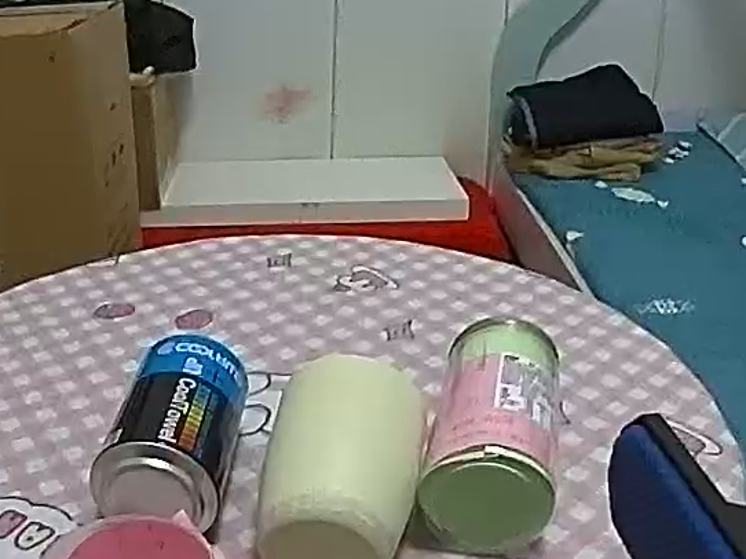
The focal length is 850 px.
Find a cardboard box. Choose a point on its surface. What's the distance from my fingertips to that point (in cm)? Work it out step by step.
Where the fingertips would meet: pixel (299, 427), depth: about 12.9 cm
Cardboard box: pixel (157, 97), depth: about 171.7 cm
Forward = object depth - fingertip depth = 171.7 - 12.9 = 158.8 cm
Right of the fingertips: about -27.7 cm
Down from the fingertips: about -23.2 cm
Total distance = sqrt(forward^2 + right^2 + down^2) = sqrt(158.8^2 + (-27.7)^2 + (-23.2)^2) = 162.9 cm
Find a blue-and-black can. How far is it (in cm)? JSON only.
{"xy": [165, 463], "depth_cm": 38.1}
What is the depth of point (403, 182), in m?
1.819
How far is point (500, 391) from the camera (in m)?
0.407
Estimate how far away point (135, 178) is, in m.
1.588
